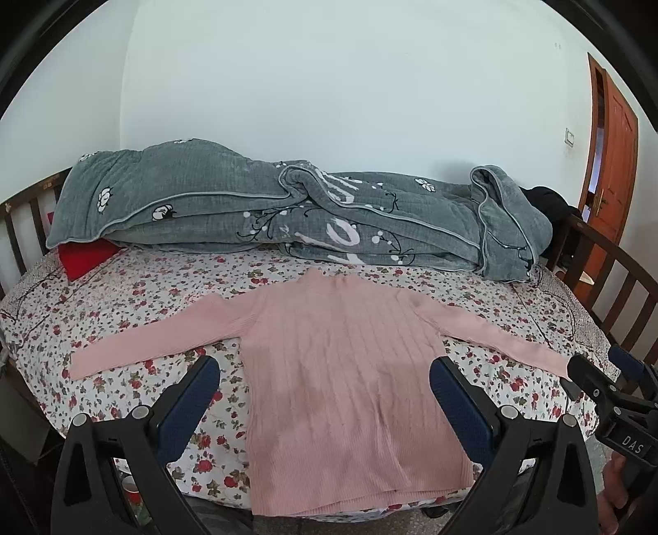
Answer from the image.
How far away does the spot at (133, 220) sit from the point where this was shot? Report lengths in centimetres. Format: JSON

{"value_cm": 54.7}

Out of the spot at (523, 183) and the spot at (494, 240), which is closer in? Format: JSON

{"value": "spot at (494, 240)"}

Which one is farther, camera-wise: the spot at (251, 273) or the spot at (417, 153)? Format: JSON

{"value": "spot at (417, 153)"}

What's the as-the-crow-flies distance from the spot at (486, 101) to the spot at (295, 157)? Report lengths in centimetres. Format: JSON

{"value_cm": 86.9}

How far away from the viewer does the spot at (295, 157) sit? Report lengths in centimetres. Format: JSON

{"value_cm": 86.7}

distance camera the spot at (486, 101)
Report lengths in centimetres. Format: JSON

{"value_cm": 69.5}

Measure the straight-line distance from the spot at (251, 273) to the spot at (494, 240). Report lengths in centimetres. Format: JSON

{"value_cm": 72.4}

